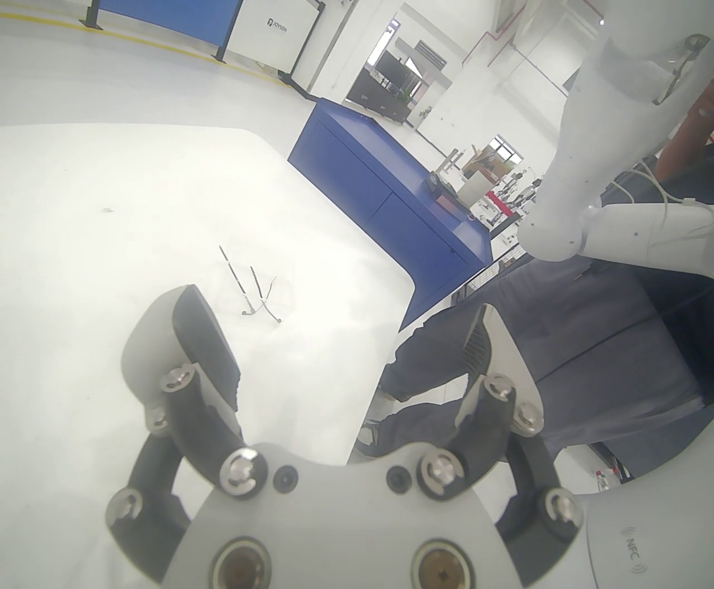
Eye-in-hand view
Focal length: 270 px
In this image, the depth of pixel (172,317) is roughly 8.4 cm.
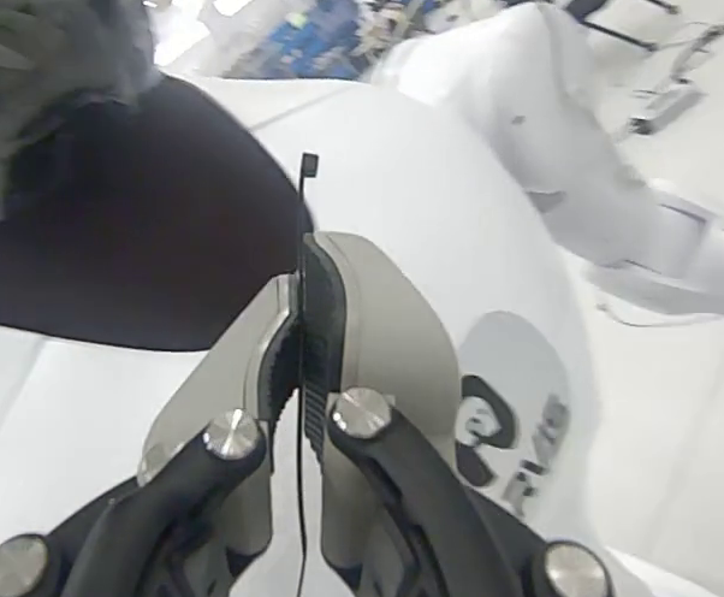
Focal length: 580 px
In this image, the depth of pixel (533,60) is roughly 33.8 cm.
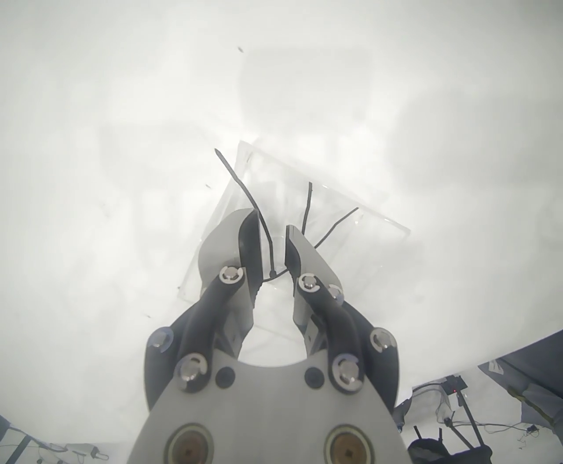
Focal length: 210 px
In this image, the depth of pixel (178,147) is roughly 13.2 cm.
